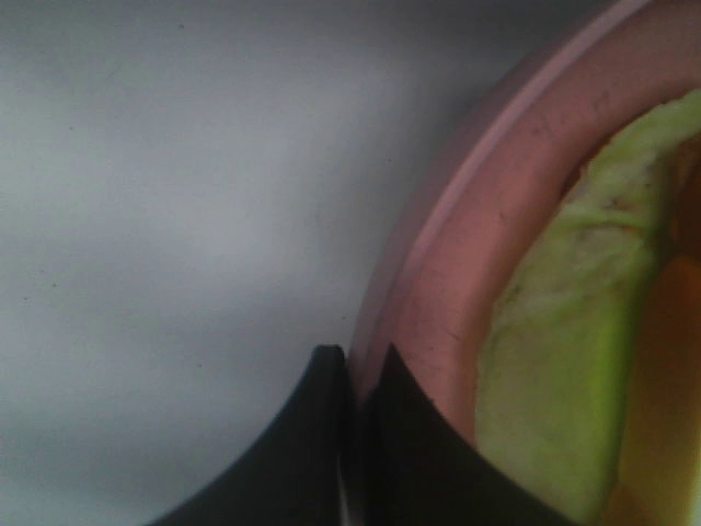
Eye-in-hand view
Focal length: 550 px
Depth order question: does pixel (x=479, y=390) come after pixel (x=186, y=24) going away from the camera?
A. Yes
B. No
B. No
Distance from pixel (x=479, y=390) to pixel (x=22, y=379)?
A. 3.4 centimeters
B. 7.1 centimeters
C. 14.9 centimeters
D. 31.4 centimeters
C. 14.9 centimeters
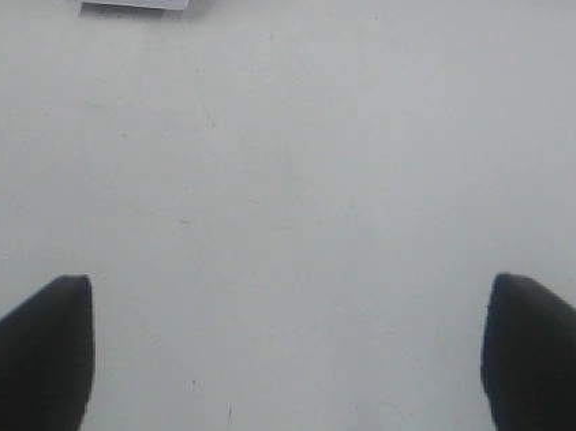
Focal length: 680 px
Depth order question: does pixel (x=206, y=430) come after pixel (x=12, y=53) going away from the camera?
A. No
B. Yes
A. No
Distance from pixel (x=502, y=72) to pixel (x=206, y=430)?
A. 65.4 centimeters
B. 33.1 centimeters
B. 33.1 centimeters
